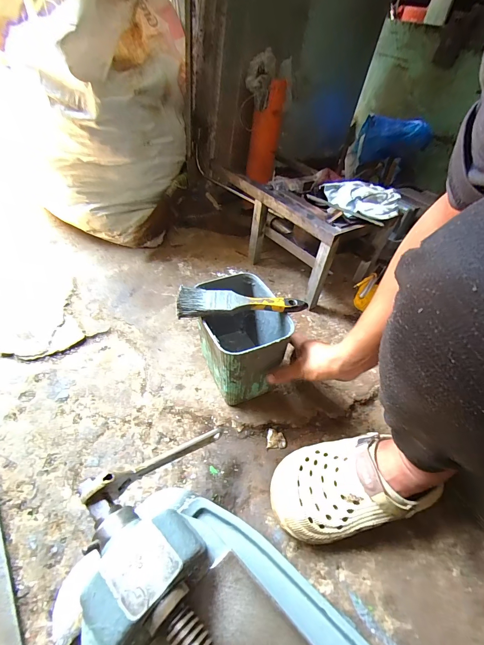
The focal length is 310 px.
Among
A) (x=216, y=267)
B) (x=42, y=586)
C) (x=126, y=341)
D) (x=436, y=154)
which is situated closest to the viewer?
(x=42, y=586)

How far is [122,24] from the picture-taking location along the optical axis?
0.706 m

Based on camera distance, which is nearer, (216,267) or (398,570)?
(398,570)

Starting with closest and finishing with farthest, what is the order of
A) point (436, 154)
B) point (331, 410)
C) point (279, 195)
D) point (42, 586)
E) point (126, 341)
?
point (42, 586) → point (331, 410) → point (126, 341) → point (279, 195) → point (436, 154)

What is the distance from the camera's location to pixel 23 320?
2.156 feet

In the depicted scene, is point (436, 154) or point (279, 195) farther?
point (436, 154)

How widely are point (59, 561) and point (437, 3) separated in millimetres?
2067

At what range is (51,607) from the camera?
0.347 meters

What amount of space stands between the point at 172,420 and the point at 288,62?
938 mm

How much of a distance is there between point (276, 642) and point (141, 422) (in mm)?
334

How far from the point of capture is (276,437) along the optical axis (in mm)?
510

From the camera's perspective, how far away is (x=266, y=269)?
0.851 meters

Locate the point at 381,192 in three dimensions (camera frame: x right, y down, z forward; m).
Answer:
(0.302, -0.282, 0.671)

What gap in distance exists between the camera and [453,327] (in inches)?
5.01

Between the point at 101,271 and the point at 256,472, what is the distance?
0.616 metres

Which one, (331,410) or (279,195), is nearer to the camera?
(331,410)

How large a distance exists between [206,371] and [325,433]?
0.779 ft

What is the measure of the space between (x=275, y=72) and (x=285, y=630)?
1.138 metres

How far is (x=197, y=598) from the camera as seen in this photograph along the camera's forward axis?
30.1cm

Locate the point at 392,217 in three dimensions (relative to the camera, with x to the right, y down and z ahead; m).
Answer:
(0.316, -0.221, 0.650)

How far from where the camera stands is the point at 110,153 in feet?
2.471

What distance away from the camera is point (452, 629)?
37.2cm

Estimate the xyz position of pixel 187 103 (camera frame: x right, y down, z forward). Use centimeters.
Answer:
(-15.3, -62.0, 87.6)
